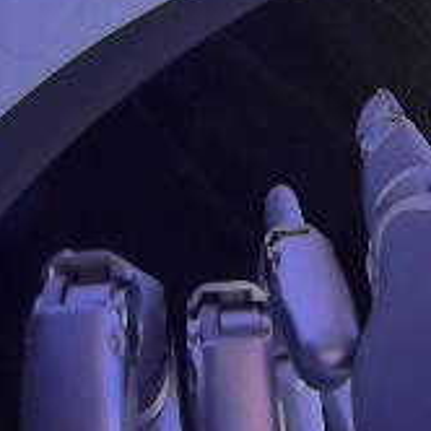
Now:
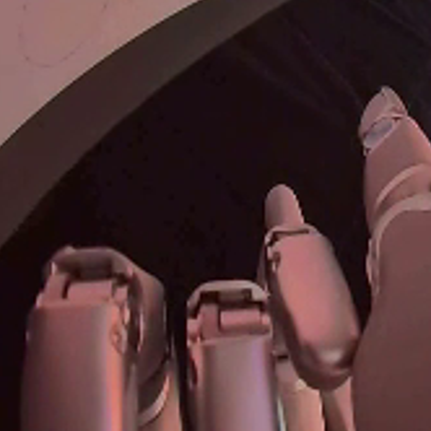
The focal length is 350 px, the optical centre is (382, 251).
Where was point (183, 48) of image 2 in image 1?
[166, 42]
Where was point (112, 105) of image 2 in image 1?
[94, 99]
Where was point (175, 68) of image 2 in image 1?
[158, 63]
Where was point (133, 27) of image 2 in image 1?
[114, 20]
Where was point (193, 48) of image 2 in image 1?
[177, 42]
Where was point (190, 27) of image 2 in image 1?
[174, 21]
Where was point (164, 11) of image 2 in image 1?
[146, 5]
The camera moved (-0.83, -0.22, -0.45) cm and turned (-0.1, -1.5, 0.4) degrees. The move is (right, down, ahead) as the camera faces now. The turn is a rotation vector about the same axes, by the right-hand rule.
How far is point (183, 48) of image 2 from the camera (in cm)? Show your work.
In image 1: (166, 42)
Lens distortion: too large to triangulate
Depth ≈ 29.5 cm
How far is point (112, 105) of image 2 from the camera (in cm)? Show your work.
In image 1: (94, 99)
Lens distortion: too large to triangulate
Depth ≈ 23.9 cm
